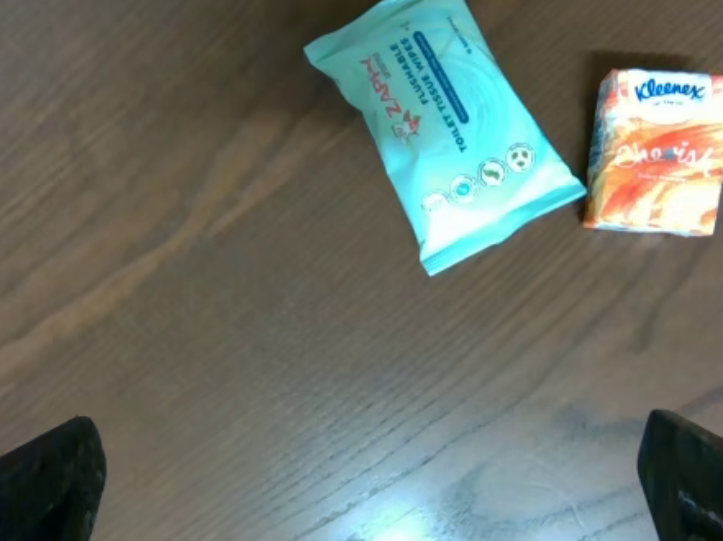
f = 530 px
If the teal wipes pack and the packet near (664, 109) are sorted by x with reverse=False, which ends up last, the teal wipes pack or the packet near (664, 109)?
The packet
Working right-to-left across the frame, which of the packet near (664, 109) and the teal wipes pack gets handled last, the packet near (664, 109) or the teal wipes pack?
The teal wipes pack
